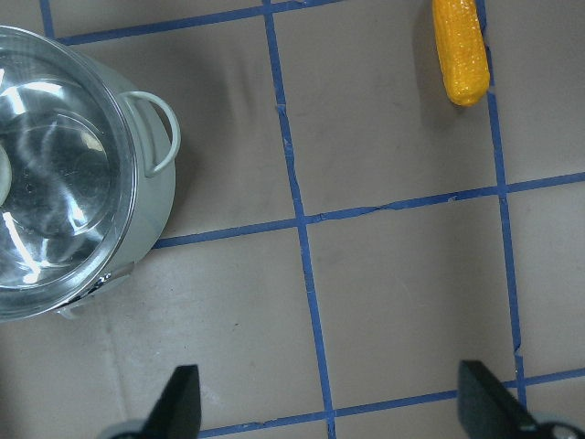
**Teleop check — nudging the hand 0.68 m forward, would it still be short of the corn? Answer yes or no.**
no

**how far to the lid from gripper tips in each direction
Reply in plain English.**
0.248 m left, 0.094 m up and 0.288 m forward in the hand's frame.

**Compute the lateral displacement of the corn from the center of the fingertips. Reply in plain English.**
0.156 m right, approximately.

